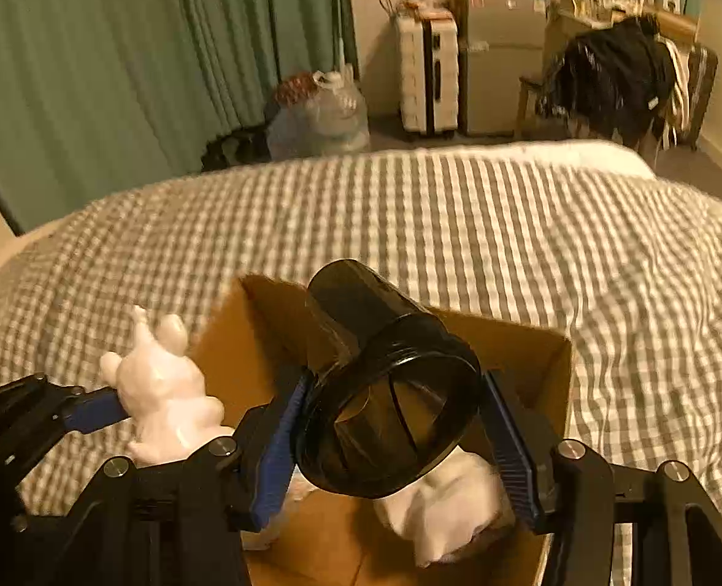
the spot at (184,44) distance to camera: 61.8 inches
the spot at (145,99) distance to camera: 54.2 inches
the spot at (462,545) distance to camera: 6.7 inches
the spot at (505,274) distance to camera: 14.2 inches
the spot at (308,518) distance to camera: 9.7 inches
